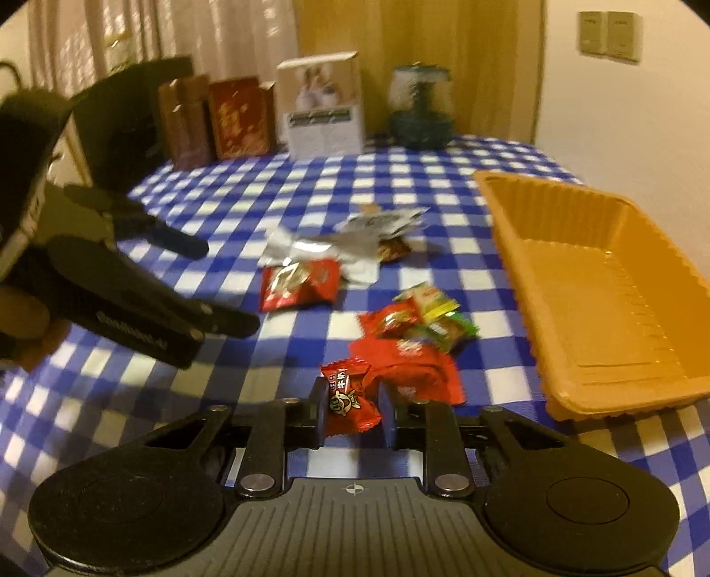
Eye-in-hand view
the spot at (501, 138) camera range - 63.6 centimeters
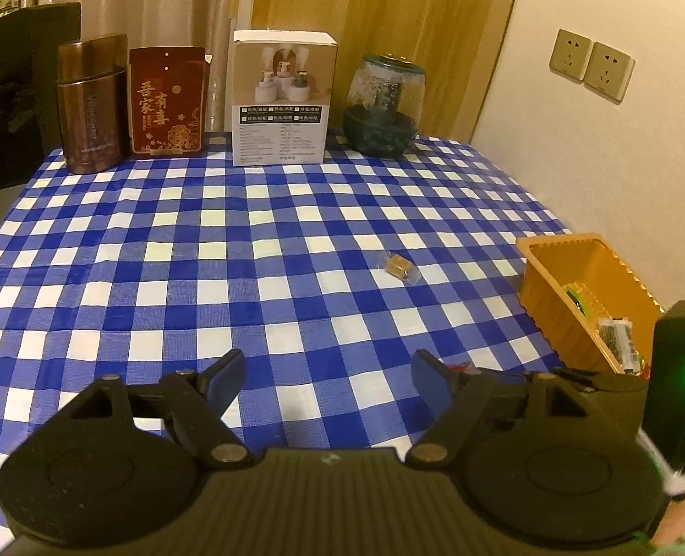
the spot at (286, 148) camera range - 46.0 centimeters
